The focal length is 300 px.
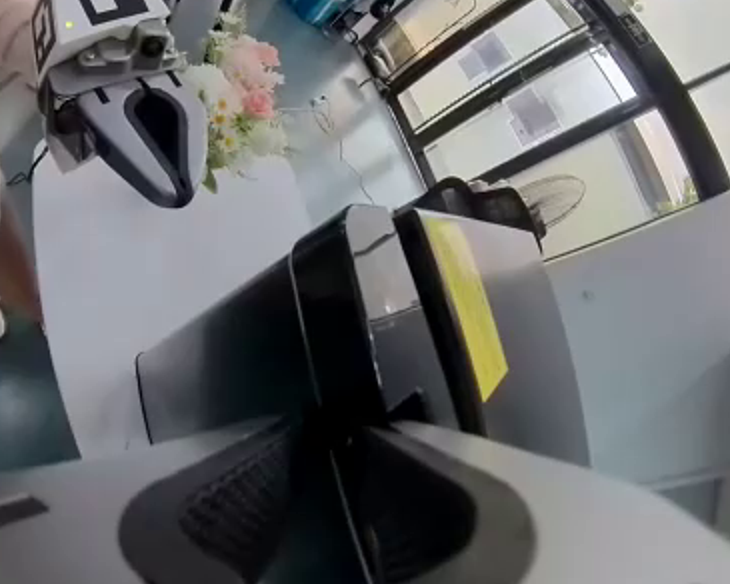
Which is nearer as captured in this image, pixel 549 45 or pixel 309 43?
pixel 549 45

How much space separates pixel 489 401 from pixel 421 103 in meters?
3.711

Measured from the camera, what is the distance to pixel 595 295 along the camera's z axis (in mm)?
2284

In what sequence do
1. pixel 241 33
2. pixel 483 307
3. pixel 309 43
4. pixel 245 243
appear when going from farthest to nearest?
pixel 309 43, pixel 245 243, pixel 241 33, pixel 483 307

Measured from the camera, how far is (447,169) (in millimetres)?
3105

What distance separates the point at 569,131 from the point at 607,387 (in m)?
2.308

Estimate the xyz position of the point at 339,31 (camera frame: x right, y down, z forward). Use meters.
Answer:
(-0.263, -3.243, 2.972)

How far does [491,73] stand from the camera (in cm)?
252.9

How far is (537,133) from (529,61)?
2.417 feet

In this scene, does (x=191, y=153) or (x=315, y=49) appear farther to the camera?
(x=315, y=49)

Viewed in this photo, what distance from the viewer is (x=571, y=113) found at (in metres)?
2.245

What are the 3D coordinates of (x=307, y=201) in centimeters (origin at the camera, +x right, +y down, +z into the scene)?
(-39.8, -63.0, 199.2)

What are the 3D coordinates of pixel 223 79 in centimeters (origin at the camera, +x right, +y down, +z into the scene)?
(-16.7, -25.5, 28.6)

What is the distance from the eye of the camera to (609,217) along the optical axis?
2.261m

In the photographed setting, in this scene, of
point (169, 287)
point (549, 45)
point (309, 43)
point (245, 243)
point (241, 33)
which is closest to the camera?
point (241, 33)

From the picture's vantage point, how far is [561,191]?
2.459m

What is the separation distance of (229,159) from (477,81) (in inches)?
132.19

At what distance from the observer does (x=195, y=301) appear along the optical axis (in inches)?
19.35

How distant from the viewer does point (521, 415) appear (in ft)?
0.512

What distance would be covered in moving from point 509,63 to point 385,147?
155.0 centimetres

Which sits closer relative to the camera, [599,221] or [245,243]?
[245,243]

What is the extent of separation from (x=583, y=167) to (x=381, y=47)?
2.701 m

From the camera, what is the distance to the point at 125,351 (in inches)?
15.07
